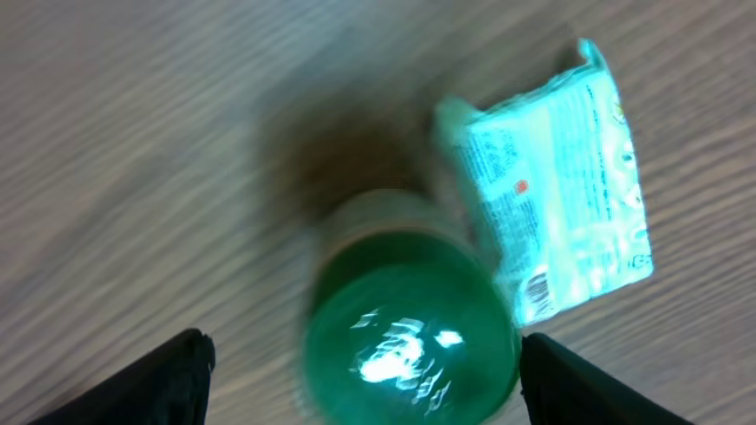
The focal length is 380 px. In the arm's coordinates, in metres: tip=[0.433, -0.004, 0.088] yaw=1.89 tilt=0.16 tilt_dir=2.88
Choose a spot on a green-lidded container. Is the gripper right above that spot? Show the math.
Green-lidded container: at (410, 361)
Where the gripper would land: (373, 349)
Error right in the image ≈ 0.009 m
Error up in the image ≈ -0.004 m
Image right, in the arm's axes = (cos(yaw), sin(yaw)) = (cos(1.89), sin(1.89)) = (-0.314, 0.949)
Image up, in the arm's axes = (-sin(yaw), cos(yaw)) = (-0.949, -0.314)
Move = error right × image right + error up × image up = 0.009 × (-0.314, 0.949) + (-0.004) × (-0.949, -0.314) = (0.001, 0.010) m
Target = tip + move = (0.433, -0.004) + (0.001, 0.010) = (0.434, 0.006) m
Length of the move = √(0.001² + 0.010²) = 0.010 m
Lined up (within 0.02 m)? 0.010 < 0.02, so yes
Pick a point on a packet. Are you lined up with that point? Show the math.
Packet: at (539, 151)
Where the gripper would land: (373, 349)
Error right in the image ≈ 0.071 m
Error up in the image ≈ 0.040 m
Image right, in the arm's axes = (cos(yaw), sin(yaw)) = (cos(1.89), sin(1.89)) = (-0.314, 0.949)
Image up, in the arm's axes = (-sin(yaw), cos(yaw)) = (-0.949, -0.314)
Move = error right × image right + error up × image up = 0.071 × (-0.314, 0.949) + 0.040 × (-0.949, -0.314) = (-0.060, 0.055) m
Target = tip + move = (0.433, -0.004) + (-0.060, 0.055) = (0.373, 0.051) m
Length of the move = √((-0.060)² + 0.055²) = 0.081 m
Lined up (within 0.02 m)? 0.081 ≥ 0.02, so no
